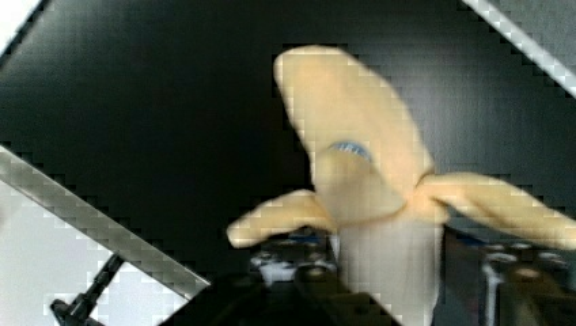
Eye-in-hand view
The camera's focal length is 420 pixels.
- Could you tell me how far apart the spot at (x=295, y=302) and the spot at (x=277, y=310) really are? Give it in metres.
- approximately 0.005 m
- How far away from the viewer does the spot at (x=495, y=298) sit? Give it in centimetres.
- approximately 11.8 cm
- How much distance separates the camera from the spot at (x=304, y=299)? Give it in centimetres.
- approximately 10.1 cm
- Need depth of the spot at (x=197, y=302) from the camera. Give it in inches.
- approximately 3.9 in
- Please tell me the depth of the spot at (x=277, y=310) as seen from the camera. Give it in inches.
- approximately 4.1 in
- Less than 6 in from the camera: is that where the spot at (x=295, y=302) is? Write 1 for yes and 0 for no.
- 1
